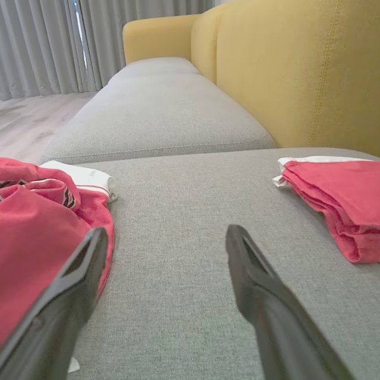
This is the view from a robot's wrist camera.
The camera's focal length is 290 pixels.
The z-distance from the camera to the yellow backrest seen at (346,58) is 56.0 cm.
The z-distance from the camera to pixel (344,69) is 56.8 cm.
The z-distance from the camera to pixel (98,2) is 321.0 cm.
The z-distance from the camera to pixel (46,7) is 316.4 cm.
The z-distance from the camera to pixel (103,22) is 329.6 cm.
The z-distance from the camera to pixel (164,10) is 331.7 cm.
